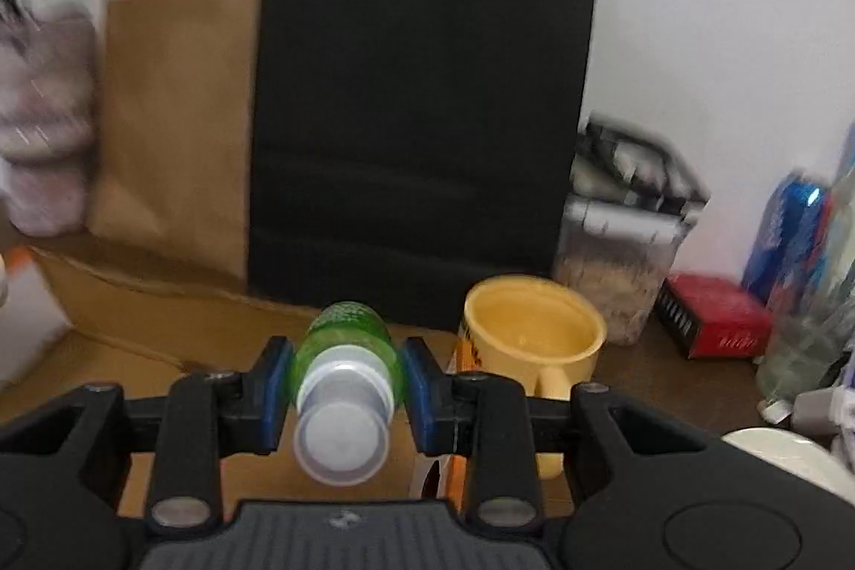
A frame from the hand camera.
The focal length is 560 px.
Knock the yellow mug into the white cap at <347, 396>: which way does the white cap at <347, 396> go on camera, right or left? Answer in JSON.
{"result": "left"}
If x increases rightward in the image, is the image x of the yellow mug minus the image x of the white cap at <347, 396> negative or positive? Answer in JSON.
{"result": "positive"}
If a second camera were placed far out along the first camera's view direction, facing back at it, which object would it see as closer, the yellow mug or the white cap at <347, 396>? Answer in JSON.
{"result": "the yellow mug"}
If the camera faces along -z, as in OpenGL, which would have the smaller z coordinate, the white cap at <347, 396> or the yellow mug? Answer in JSON.
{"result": "the yellow mug"}
